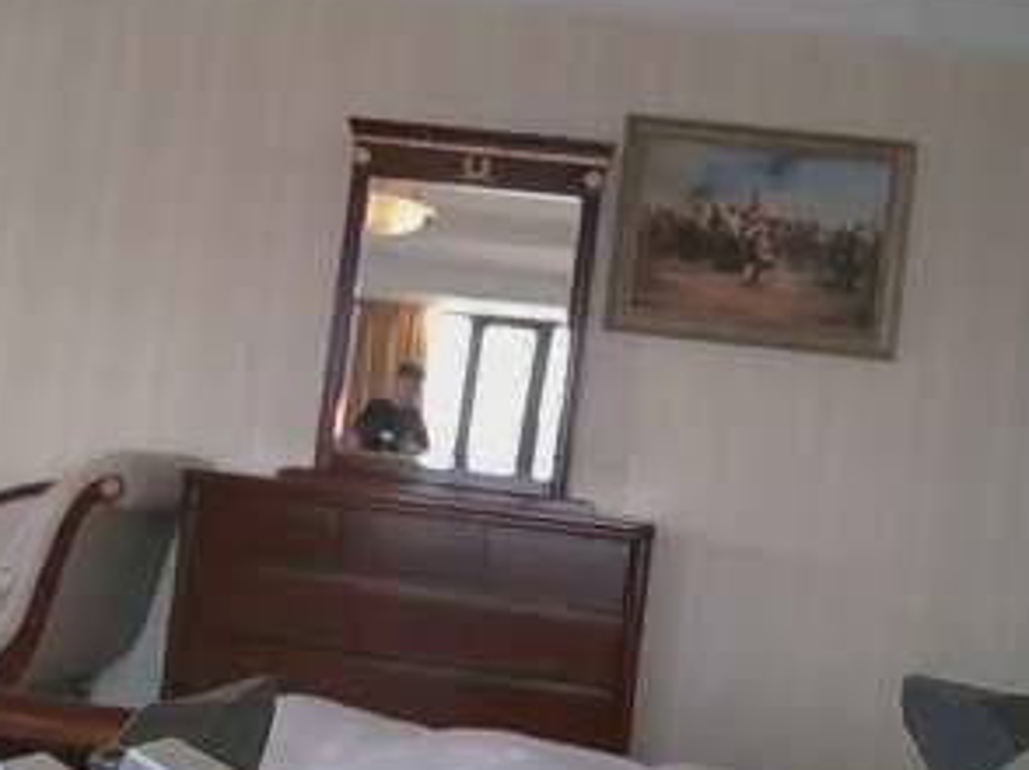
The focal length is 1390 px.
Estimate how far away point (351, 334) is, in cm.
375.8
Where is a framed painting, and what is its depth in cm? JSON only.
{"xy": [764, 239], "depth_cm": 373.6}
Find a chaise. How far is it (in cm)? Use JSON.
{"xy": [15, 589], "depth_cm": 311.4}
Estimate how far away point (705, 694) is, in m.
3.672
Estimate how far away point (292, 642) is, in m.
3.292
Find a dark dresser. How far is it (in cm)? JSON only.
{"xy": [446, 607], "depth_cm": 328.4}
